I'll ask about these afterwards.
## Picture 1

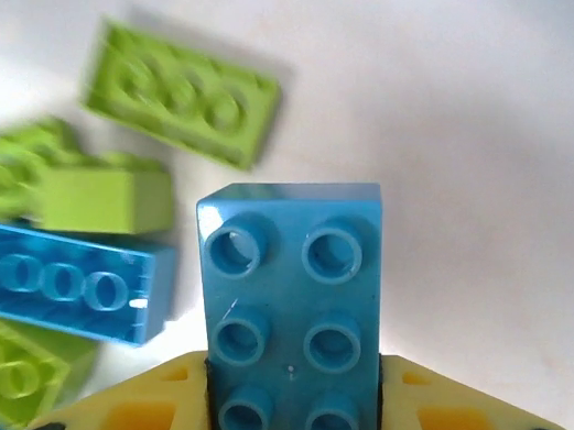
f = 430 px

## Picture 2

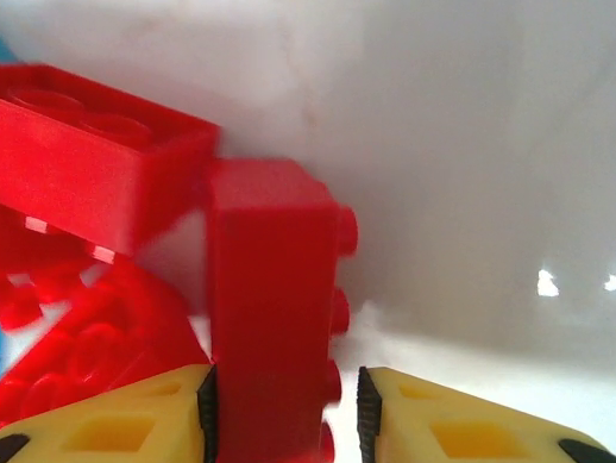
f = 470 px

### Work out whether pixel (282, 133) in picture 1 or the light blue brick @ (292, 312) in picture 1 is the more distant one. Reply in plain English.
Pixel (282, 133) in picture 1 is farther.

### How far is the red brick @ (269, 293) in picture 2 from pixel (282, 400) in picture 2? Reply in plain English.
About 21 mm.

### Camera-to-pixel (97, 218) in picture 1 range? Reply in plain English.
Its depth is about 131 mm.

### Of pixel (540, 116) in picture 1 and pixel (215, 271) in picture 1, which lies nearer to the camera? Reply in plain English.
Pixel (215, 271) in picture 1, it seems.

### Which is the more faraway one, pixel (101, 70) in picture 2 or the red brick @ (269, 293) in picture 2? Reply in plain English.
That's pixel (101, 70) in picture 2.

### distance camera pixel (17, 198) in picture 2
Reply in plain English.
The depth is 82 mm.

